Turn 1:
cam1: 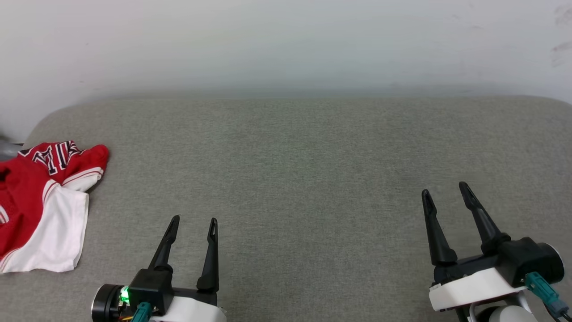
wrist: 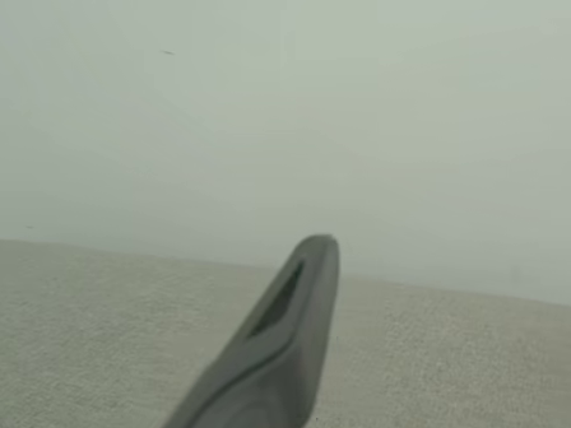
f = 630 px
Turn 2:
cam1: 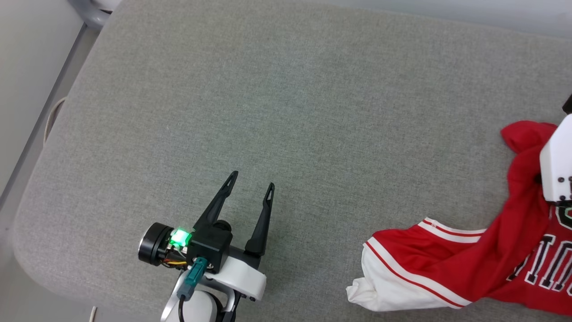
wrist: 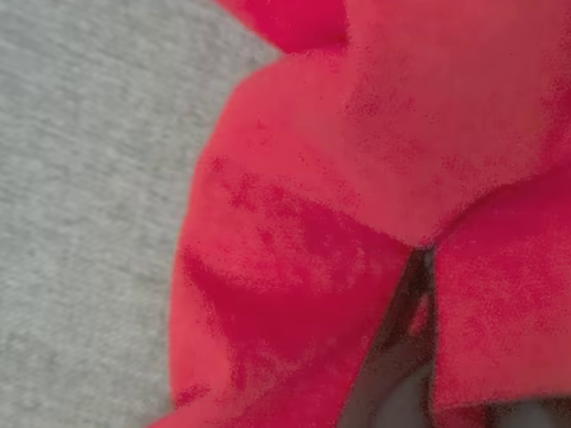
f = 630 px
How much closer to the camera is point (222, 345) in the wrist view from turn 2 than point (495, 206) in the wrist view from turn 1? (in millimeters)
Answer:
481 millimeters
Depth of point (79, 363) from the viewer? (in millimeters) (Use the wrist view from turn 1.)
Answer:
421 millimeters
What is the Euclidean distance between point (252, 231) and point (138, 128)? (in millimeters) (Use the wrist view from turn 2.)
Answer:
23 millimeters
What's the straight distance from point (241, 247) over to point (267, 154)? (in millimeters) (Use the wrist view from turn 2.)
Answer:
15 millimeters
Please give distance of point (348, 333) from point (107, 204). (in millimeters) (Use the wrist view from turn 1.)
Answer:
479 millimeters
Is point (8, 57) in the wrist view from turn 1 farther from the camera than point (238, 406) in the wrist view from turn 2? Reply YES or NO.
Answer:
YES
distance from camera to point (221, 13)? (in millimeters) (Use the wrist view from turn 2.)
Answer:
94 millimeters
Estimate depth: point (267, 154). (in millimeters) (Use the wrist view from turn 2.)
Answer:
93 millimeters
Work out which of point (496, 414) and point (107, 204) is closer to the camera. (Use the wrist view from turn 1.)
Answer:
point (496, 414)
